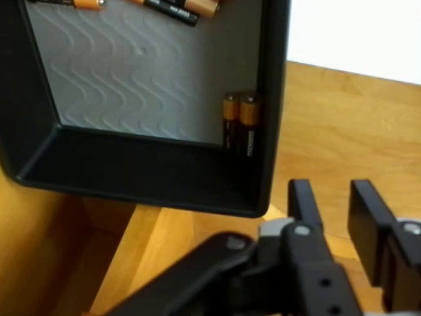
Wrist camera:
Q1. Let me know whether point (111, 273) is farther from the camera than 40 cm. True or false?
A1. false

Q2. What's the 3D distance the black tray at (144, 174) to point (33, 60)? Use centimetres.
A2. 9.8 cm

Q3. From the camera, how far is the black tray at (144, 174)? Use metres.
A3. 0.311 m

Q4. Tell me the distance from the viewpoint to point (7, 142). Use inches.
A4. 11.7 in

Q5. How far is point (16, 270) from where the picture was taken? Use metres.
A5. 0.345 m

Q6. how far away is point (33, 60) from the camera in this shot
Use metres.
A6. 0.296 m

